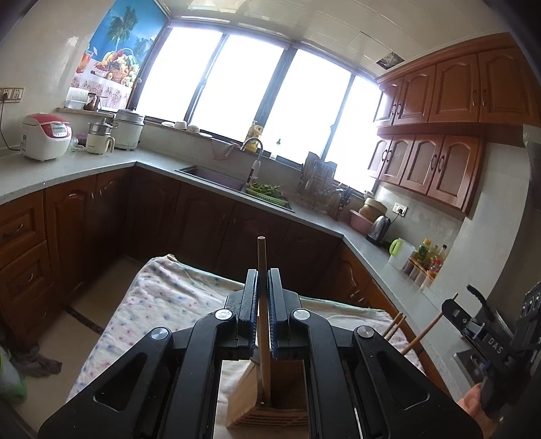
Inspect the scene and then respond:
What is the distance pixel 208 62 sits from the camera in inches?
60.06

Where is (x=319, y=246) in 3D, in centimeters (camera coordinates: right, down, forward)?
(37.9, 15.9, 128.9)

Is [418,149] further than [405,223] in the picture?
No

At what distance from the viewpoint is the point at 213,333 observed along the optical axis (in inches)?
2.67

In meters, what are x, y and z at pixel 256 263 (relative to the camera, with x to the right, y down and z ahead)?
(-0.026, 0.273, 1.334)

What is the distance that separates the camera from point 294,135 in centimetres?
177.3

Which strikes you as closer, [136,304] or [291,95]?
[136,304]

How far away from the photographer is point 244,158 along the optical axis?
5.335ft

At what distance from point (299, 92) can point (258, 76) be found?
1.354 feet

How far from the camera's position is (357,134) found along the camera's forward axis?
5.758 feet

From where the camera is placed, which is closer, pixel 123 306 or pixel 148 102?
pixel 123 306

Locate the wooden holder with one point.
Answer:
(267, 402)

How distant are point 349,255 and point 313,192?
614 millimetres

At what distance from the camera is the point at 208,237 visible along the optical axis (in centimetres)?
127.4

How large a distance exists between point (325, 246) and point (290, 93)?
4.602 ft

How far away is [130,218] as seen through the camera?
123.1 centimetres

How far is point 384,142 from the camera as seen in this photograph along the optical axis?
1.481 metres

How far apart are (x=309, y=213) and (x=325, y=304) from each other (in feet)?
3.143
